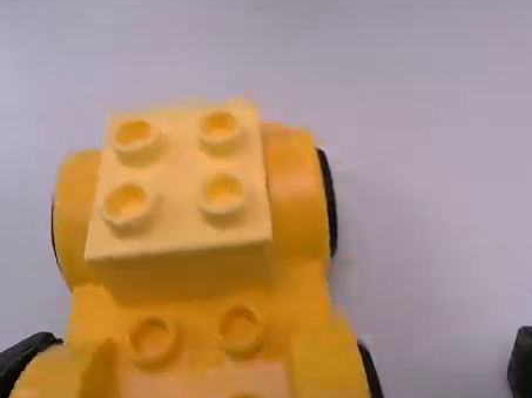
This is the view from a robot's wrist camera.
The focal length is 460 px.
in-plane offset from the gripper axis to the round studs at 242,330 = left: 0.8 cm, up: 1.1 cm
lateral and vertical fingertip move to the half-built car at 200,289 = left: 1.7 cm, up: 1.5 cm
